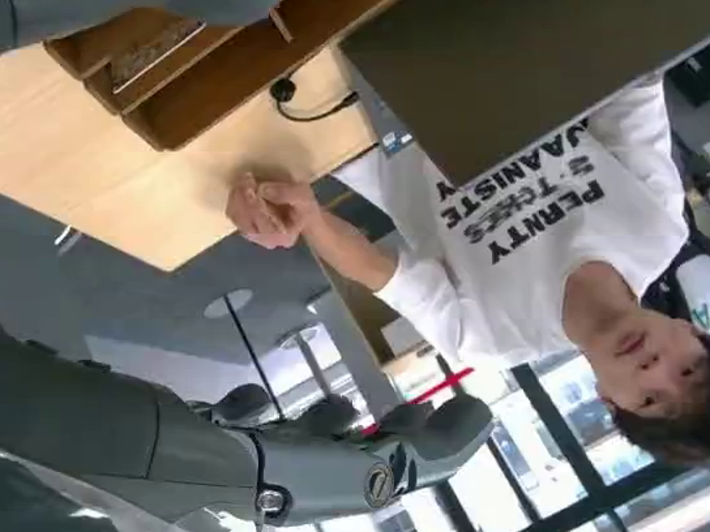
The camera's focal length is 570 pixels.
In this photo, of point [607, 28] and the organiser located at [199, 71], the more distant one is point [607, 28].
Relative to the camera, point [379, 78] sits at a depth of 45.6 cm.
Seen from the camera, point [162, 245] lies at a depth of 67.4 cm.
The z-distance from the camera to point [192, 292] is 256.6 cm.
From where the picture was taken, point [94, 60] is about 28.0 cm away.
